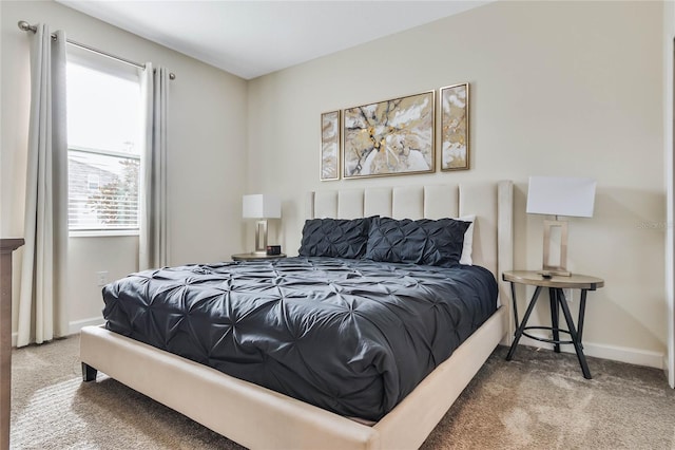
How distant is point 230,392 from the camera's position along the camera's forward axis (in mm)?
1334

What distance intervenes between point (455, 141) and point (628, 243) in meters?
1.41

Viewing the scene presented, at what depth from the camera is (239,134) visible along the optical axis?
14.8 ft

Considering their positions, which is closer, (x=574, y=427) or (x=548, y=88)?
(x=574, y=427)

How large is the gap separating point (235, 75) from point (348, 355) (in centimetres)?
418

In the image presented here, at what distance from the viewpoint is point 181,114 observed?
12.7 ft

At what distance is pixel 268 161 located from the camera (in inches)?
172

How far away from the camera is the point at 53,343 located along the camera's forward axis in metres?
2.78

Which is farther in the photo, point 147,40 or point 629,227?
point 147,40

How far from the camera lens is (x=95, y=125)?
3.20 metres

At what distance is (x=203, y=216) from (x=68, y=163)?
4.47ft

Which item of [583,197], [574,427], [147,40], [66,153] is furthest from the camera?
[147,40]

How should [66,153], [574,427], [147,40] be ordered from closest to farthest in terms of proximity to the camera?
[574,427] < [66,153] < [147,40]

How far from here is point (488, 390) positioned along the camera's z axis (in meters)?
1.99

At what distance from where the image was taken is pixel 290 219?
13.6 feet

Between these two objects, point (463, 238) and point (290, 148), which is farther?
point (290, 148)

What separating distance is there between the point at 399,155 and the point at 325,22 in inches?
53.0

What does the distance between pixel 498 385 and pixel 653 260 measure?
4.44ft

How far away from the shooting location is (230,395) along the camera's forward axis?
4.37 feet

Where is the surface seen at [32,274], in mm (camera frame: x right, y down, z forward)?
(-2274, 365, 2725)

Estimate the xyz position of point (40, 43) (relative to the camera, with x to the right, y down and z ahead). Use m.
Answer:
(-2.24, -1.36, 2.76)

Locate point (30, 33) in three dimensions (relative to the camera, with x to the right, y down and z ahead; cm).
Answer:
(-234, -146, 279)

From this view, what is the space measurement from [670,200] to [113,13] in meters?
4.27
